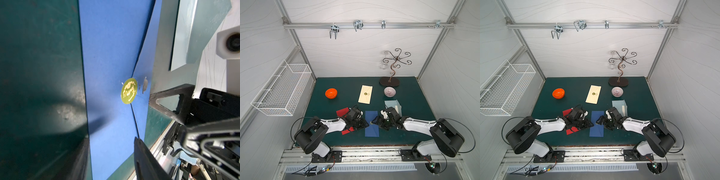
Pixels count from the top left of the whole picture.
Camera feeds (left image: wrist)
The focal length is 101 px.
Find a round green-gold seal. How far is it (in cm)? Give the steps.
Location: (129, 93)
Edge pixels: (126, 103), (132, 77)
Span in the image = sqrt((132 - 126)^2 + (103 - 77)^2) = 27 px
Actual span ≈ 3.2 cm
Distance from the camera = focal length * actual span / span in the image = 101 * 3.2 / 27 = 12.0 cm
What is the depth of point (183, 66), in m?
0.288
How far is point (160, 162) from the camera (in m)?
0.297
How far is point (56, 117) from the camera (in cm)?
7.2
